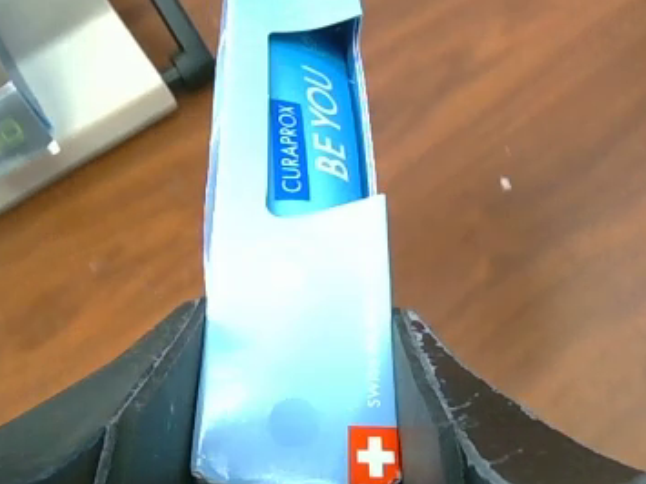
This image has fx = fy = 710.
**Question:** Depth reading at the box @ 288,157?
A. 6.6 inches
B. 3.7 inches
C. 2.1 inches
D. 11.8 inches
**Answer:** A

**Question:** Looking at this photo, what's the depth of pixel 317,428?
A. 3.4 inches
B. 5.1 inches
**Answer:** B

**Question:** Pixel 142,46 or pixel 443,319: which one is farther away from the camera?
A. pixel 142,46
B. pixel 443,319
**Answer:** A

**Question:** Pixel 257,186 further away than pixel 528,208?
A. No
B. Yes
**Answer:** A

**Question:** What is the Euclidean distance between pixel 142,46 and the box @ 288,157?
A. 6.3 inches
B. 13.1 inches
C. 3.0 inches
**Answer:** B

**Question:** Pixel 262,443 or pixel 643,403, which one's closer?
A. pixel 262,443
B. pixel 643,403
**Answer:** A

